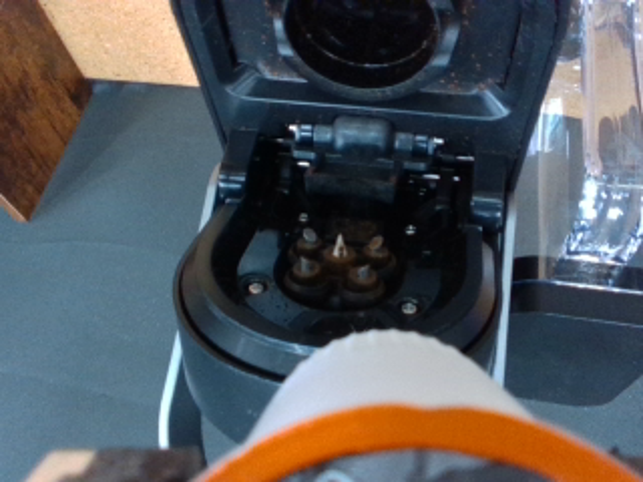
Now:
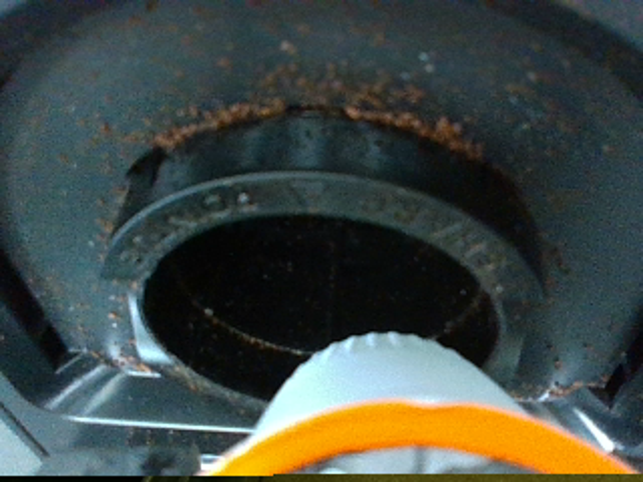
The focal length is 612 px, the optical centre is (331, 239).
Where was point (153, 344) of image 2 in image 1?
[286, 43]
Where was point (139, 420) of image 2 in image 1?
[272, 98]
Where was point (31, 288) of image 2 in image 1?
[227, 18]
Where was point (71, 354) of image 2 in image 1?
[239, 63]
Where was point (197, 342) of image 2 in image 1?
[304, 48]
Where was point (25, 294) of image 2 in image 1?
[225, 21]
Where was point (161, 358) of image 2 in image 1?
[288, 52]
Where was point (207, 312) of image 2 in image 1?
[308, 36]
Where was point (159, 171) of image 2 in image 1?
out of view
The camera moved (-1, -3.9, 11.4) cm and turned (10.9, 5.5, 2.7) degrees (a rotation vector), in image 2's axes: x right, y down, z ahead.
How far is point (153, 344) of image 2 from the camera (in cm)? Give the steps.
In image 1: (286, 43)
Lens distortion: small
Corrected for the turn = (286, 43) rotated by (-10.9, -5.5, -2.7) degrees = (223, 167)
Shift in y = 167 - 344 = -177 px
Pixels from centre = 167 - 239 = -72 px
Depth = (focal length * move down - pixels from centre * move ahead) / shift = (612 * (-3.9) - (-72) * 11.4) / (-177) = (-2386.8 - (-820.8)) / (-177) = -1566 / (-177) = 8.8 cm
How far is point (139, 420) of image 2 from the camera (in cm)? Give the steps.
In image 1: (272, 98)
Lens distortion: small
Corrected for the turn = (272, 98) rotated by (-10.9, -5.5, -2.7) degrees = (210, 220)
Shift in y = 220 - 420 = -200 px
Pixels from centre = 220 - 239 = -19 px
Depth = (focal length * move down - pixels from centre * move ahead) / shift = (612 * (-3.9) - (-19) * 11.4) / (-200) = (-2386.8 - (-216.6)) / (-200) = -2170.2 / (-200) = 10.9 cm
